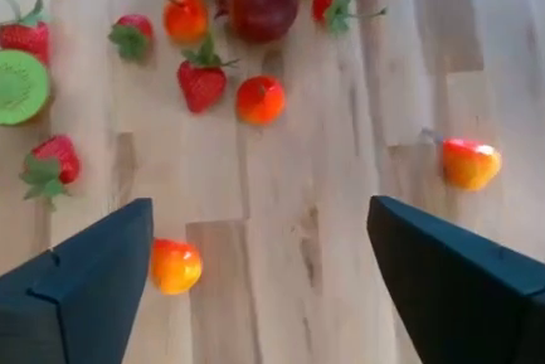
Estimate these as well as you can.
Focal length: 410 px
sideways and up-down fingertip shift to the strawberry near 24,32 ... 0.141 m left and 0.030 m up.
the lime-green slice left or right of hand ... Left.
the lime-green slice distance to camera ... 0.244 m.
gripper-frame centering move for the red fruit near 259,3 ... 0.009 m right and 0.047 m up.
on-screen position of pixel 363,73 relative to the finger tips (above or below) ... Above.
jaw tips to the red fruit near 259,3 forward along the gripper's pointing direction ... 0.173 m.
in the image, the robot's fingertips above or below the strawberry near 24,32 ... Below.
